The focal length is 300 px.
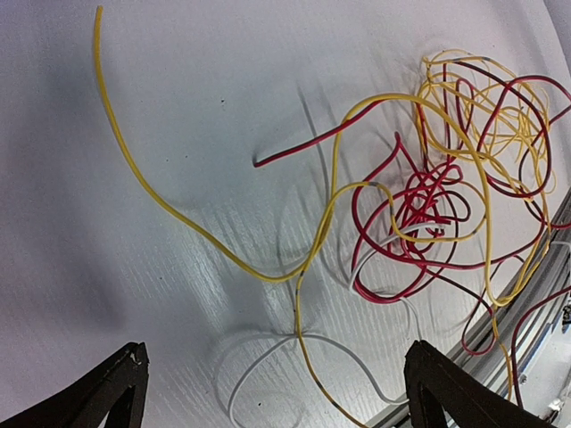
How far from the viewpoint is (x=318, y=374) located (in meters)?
0.134

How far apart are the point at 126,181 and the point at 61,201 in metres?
0.027

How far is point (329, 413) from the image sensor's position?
0.454 ft

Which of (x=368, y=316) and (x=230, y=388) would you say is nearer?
(x=230, y=388)

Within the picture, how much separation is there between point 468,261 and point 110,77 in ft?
0.743

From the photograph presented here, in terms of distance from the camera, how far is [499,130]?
0.191 m

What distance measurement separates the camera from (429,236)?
0.157 metres

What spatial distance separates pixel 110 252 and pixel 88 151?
0.038 meters

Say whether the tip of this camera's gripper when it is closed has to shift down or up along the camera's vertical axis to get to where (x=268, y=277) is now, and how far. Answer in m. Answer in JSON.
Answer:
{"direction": "up", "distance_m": 0.025}

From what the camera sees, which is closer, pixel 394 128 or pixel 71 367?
pixel 71 367

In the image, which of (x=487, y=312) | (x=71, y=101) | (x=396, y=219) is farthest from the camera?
(x=487, y=312)

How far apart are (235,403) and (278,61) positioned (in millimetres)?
154

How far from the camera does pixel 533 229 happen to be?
8.83 inches

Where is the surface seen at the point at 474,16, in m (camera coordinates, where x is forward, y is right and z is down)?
(0.184, 0.168, -0.164)

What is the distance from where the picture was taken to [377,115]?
5.57 inches

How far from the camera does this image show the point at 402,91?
0.487 ft

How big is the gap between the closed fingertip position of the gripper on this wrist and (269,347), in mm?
32

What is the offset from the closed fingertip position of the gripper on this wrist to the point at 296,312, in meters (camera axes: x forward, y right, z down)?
(0.035, 0.009, -0.008)

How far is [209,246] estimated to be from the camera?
0.113m

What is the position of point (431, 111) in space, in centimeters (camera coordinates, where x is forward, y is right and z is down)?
(15.7, 9.1, -5.8)

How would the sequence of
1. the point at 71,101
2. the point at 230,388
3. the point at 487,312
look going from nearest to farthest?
the point at 71,101
the point at 230,388
the point at 487,312

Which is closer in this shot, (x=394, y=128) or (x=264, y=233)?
(x=264, y=233)

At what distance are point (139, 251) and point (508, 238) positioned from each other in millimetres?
260

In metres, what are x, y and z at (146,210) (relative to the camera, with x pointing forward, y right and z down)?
(0.104, -0.047, 0.001)

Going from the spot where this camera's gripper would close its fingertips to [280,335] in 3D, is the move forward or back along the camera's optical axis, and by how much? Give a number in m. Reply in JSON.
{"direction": "forward", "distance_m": 0.032}

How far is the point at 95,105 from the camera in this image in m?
0.095
